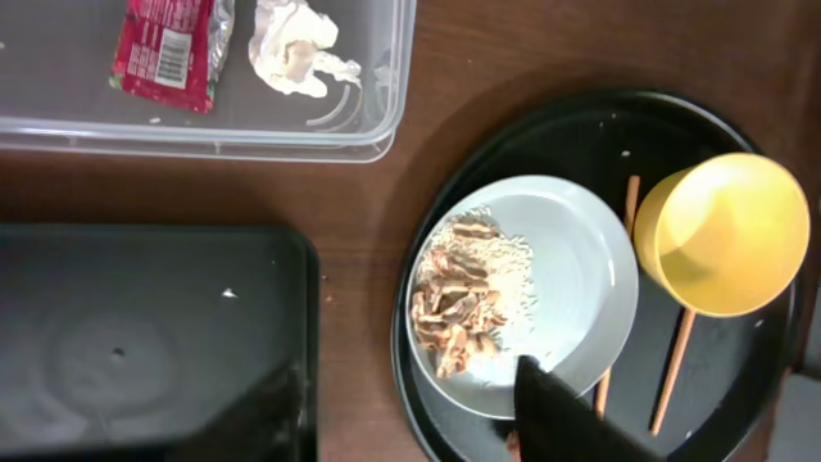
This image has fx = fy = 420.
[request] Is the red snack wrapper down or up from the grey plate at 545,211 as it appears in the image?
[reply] up
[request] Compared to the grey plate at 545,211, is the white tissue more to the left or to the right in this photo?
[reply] left
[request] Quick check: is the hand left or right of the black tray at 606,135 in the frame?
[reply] left
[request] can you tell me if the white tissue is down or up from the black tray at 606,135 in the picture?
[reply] up
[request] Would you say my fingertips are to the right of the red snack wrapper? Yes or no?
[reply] Yes
